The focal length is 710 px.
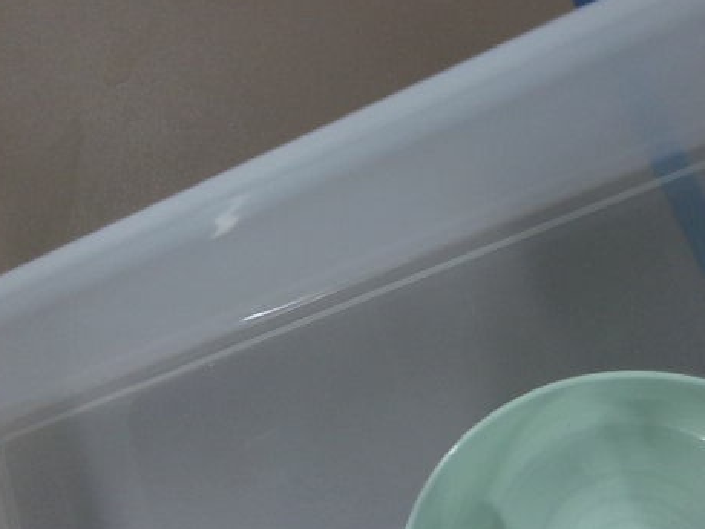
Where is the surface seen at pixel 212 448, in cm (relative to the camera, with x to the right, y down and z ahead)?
(-4.9, 6.4, 25.1)

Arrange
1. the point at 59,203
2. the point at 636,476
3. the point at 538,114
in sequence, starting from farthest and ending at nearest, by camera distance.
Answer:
the point at 59,203, the point at 636,476, the point at 538,114

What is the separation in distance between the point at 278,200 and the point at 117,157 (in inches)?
5.83

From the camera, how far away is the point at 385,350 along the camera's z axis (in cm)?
23.4

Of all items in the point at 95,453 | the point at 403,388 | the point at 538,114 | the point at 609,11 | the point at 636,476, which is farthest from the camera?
the point at 95,453

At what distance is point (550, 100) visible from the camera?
14.9 cm

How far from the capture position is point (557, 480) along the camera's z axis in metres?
0.21

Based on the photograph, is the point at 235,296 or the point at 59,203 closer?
the point at 235,296

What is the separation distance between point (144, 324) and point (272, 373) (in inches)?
1.77

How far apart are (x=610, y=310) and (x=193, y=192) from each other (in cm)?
13.0

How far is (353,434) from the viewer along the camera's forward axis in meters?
0.23

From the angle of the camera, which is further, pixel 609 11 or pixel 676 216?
pixel 676 216

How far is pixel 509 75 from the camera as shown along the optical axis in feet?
0.43

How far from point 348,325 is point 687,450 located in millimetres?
110

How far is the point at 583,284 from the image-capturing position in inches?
8.45

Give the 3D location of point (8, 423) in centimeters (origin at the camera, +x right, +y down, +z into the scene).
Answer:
(-13.1, 6.1, 28.1)

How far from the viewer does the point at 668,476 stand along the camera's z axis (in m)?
0.20

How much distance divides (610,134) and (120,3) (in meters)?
0.20

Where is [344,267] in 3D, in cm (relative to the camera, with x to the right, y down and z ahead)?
(-0.3, 0.1, 24.1)

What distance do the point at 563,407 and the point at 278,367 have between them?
3.78 inches

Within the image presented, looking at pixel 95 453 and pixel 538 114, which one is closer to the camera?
pixel 538 114

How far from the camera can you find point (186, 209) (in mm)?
147

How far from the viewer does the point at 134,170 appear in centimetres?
27.8
